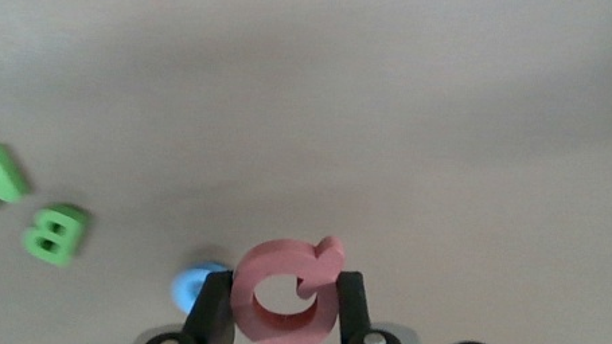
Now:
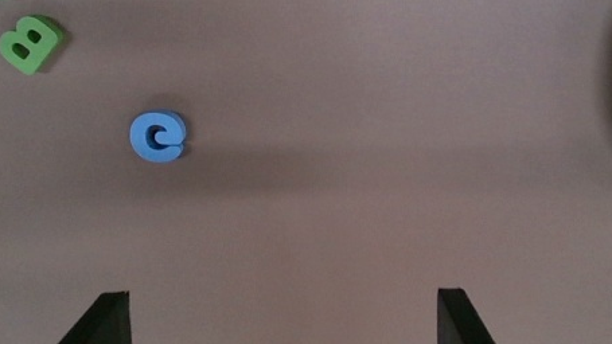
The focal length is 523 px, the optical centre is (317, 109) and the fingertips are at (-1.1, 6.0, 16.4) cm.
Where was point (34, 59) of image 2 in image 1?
[63, 249]
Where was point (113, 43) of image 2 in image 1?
[135, 212]
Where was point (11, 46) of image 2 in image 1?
[37, 243]
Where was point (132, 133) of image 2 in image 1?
[175, 294]
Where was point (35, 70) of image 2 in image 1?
[67, 258]
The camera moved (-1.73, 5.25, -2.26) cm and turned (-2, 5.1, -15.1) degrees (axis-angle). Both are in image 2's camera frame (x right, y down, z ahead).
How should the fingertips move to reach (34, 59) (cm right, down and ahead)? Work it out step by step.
Same point in image 1: (63, 249)
Lens distortion: small
With the camera's turn undone = (63, 249) rotated by (2, -5.1, 15.1) degrees = (-22, 156)
Parallax in y = 156 - 59 = 97 px
Pixels from centre = 156 - 109 = 47 px
Depth = (focal length · move down - pixels from centre · move ahead) / parallax = (523 · 5.25 - 47 · (-2.26)) / 97 = (2745.75 - (-106.22)) / 97 = 2851.97 / 97 = 29.4 cm
Right of the camera ≈ -16.1 cm
Down from the camera ≈ -2.8 cm
Offset = (right, down, depth) - fingertips = (-16.1, -2.8, 29.4) - (-1.1, 6.0, 16.4) = (-15.0, -8.8, 13.0) cm
Between the fingers? no
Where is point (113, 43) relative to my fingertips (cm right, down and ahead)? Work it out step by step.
Same point in image 1: (135, 212)
Lens distortion: small
With the camera's turn undone = (135, 212) rotated by (2, -5.1, 15.1) degrees = (63, 138)
Parallax in y = 138 - 43 = 95 px
Pixels from centre = 138 - 109 = 29 px
Depth = (focal length · move down - pixels from centre · move ahead) / parallax = (523 · 5.25 - 29 · (-2.26)) / 95 = (2745.75 - (-65.54)) / 95 = 2811.29 / 95 = 29.6 cm
Right of the camera = (x - centre x) · depth / focal length = (113 - 317) · 29.6 / 523 = -11.5 cm
Down from the camera = (y - centre y) · depth / focal length = (43 - 109) · 29.6 / 523 = -3.7 cm
Offset = (right, down, depth) - fingertips = (-11.5, -3.7, 29.6) - (-1.1, 6.0, 16.4) = (-10.4, -9.7, 13.2) cm
Between the fingers? no
